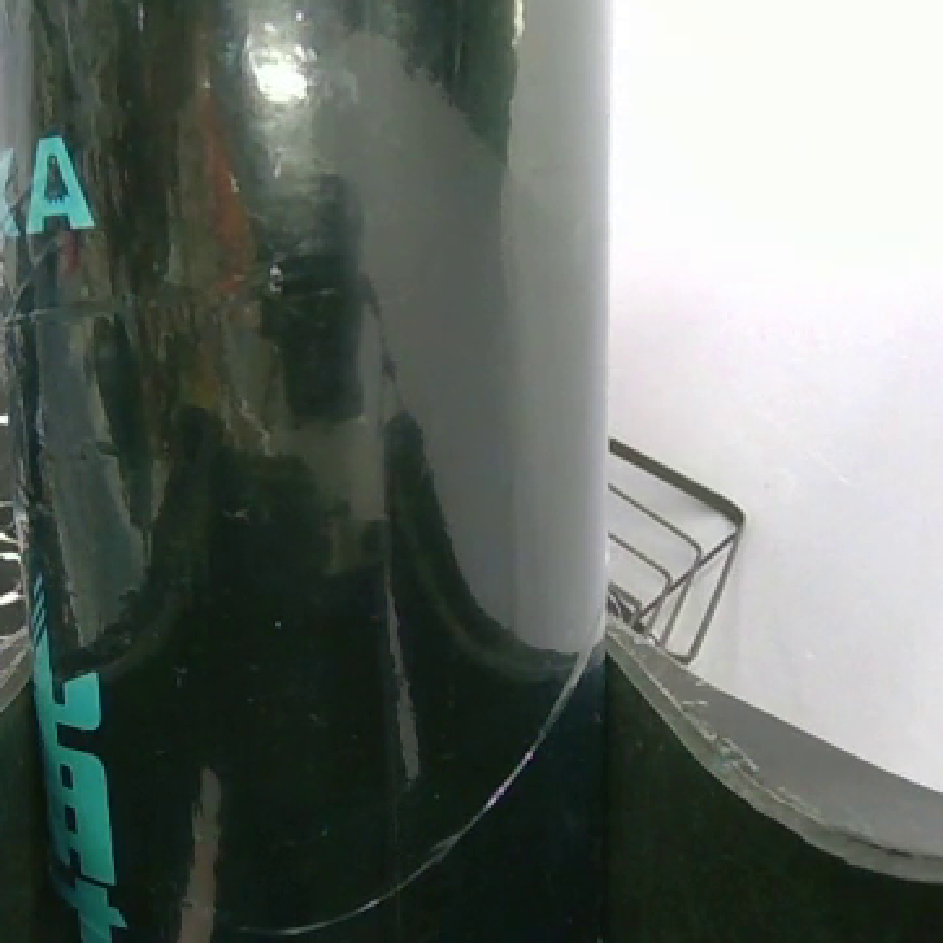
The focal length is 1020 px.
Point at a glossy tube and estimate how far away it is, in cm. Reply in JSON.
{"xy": [300, 102], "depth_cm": 8.7}
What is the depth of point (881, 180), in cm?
59.9
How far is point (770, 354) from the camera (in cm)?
65.8
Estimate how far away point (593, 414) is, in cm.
10.9
